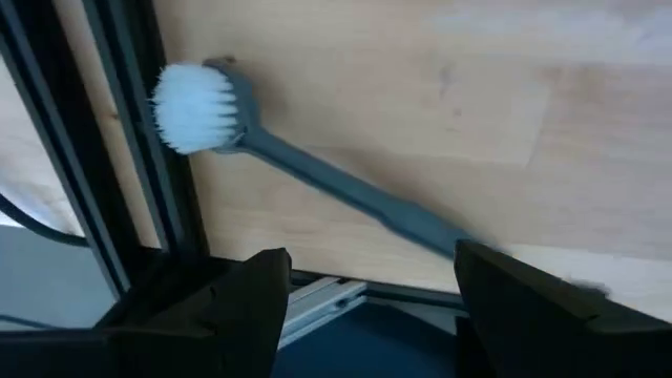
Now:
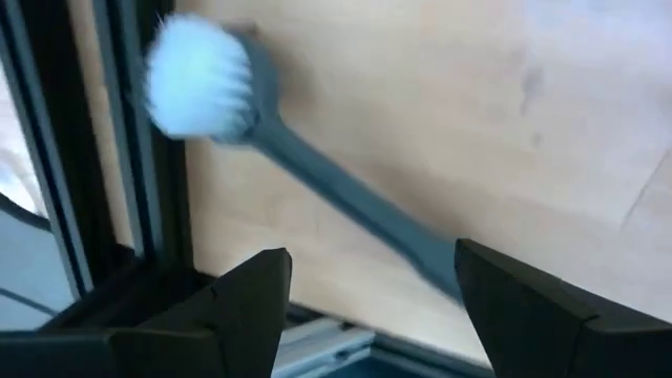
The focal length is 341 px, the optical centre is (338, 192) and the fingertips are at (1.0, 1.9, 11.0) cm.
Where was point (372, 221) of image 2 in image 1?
[347, 195]
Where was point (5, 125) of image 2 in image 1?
[32, 162]
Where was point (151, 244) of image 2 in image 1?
[175, 241]
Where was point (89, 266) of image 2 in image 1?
[125, 270]
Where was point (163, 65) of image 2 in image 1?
[167, 102]
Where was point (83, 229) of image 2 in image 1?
[115, 239]
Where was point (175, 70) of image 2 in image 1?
[178, 104]
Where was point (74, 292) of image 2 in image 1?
[114, 294]
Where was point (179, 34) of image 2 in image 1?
[180, 77]
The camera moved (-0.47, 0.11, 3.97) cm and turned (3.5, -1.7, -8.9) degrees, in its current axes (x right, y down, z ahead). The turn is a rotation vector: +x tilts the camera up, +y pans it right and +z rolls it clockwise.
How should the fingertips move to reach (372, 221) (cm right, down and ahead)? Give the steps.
Same point in image 1: (347, 195)
Lens distortion: small
Corrected for the turn = (347, 195) rotated by (-3.5, 1.7, 8.9) degrees = (355, 218)
Disparity in x = 355 - 372 = -17 px
Pixels from centre = 355 - 338 = 17 px
Depth = (focal length * move right - pixels from centre * move ahead) / disparity = (341 * (-0.47) - 17 * 3.97) / (-17) = (-160.27 - 67.49) / (-17) = -227.76 / (-17) = 13.4 cm
Right of the camera = (x - centre x) * depth / focal length = (372 - 338) * 13.4 / 341 = 1.3 cm
Down from the camera = (y - centre y) * depth / focal length = (221 - 192) * 13.4 / 341 = 1.1 cm
From the fingertips = (right, down, depth) - fingertips = (1.3, 1.1, 13.4) - (1.0, 1.9, 11.0) = (0.3, -0.8, 2.4) cm
Between the fingers? no
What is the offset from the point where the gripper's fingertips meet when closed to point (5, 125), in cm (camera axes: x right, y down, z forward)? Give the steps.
Same point in image 1: (32, 162)
Lens distortion: small
Corrected for the turn = (32, 162) rotated by (-3.5, 1.7, 8.9) degrees = (58, 139)
Disparity in x = 58 - 5 = 53 px
Pixels from centre = 58 - 338 = -280 px
Depth = (focal length * move right - pixels from centre * move ahead) / disparity = (341 * (-0.47) - (-280) * 3.97) / 53 = (-160.27 - (-1111.6)) / 53 = 951.33 / 53 = 17.9 cm
Right of the camera ≈ -17.7 cm
Down from the camera ≈ -3.6 cm
From the fingertips = (right, down, depth) - fingertips = (-17.7, -3.6, 17.9) - (1.0, 1.9, 11.0) = (-18.7, -5.5, 6.9) cm
Between the fingers? no
